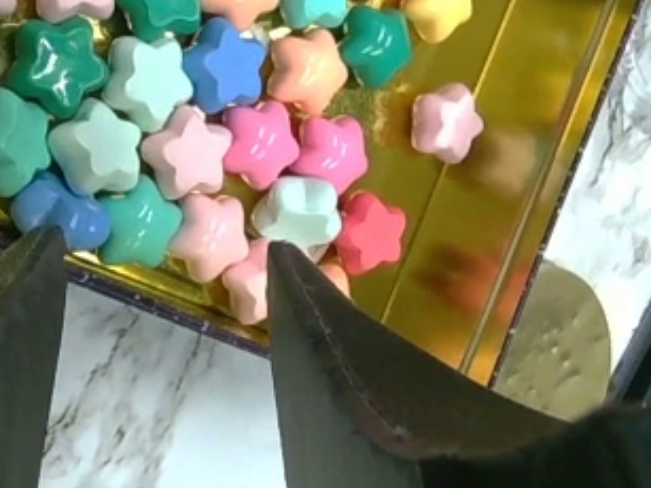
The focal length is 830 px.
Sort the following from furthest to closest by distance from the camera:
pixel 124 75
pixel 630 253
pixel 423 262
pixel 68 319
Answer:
1. pixel 630 253
2. pixel 423 262
3. pixel 68 319
4. pixel 124 75

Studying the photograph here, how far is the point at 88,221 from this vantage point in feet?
0.621

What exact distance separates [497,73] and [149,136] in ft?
0.401

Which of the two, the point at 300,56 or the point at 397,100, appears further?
the point at 397,100

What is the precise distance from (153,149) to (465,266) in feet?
0.331

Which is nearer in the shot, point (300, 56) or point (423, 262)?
point (300, 56)

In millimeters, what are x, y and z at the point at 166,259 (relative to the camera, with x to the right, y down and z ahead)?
(-42, 4, 215)

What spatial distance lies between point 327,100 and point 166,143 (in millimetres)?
50

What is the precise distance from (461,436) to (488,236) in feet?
0.603

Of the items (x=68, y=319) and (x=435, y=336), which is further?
(x=435, y=336)

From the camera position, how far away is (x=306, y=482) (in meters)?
0.097

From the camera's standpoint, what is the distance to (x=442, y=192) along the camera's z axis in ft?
0.886

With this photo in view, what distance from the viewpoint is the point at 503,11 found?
10.84 inches

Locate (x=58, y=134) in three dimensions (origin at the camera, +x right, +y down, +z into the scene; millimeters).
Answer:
(-62, -25, 186)

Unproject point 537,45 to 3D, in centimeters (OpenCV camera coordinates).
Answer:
(6.4, -6.1, 26.2)

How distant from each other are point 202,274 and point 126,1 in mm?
73

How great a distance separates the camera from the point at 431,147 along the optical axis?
0.252 metres

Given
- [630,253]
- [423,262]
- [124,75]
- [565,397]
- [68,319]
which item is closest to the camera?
[124,75]

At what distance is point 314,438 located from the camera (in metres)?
0.089

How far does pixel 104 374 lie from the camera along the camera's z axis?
22.4cm

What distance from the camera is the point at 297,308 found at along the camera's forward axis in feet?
0.362

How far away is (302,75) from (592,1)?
92 millimetres

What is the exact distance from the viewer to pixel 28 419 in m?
0.115
